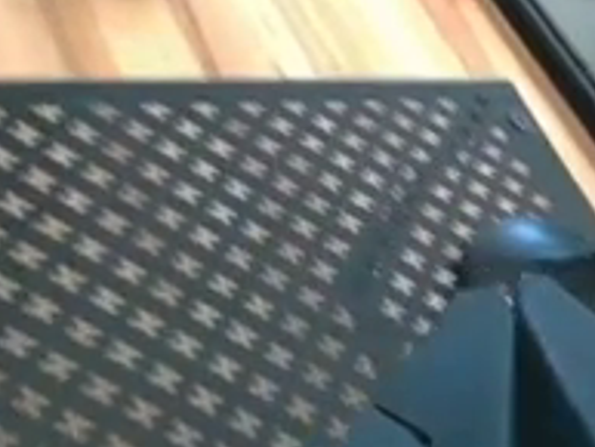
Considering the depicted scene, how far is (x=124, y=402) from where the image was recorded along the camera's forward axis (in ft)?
0.82

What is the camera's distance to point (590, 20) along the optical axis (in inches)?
103.51

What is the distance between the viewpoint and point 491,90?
385 millimetres

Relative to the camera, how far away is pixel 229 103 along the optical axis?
0.32m

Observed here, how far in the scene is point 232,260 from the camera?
0.29 metres

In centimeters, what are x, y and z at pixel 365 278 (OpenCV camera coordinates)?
(2.1, 1.6, 30.0)

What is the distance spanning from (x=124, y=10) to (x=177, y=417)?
0.34 metres

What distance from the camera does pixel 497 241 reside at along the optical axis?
313mm

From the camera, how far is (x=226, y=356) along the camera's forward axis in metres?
0.27

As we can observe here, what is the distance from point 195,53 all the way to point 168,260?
284mm

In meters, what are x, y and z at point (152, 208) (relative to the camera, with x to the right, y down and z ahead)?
(-0.040, -0.005, 0.288)

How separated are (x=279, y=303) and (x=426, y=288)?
50 mm

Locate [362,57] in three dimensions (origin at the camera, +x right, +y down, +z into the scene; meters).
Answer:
(0.040, -0.101, 0.599)

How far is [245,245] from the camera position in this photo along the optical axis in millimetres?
292

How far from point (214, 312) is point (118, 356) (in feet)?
0.10

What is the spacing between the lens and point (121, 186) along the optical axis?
0.29 m

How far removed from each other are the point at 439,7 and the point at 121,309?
0.46 m
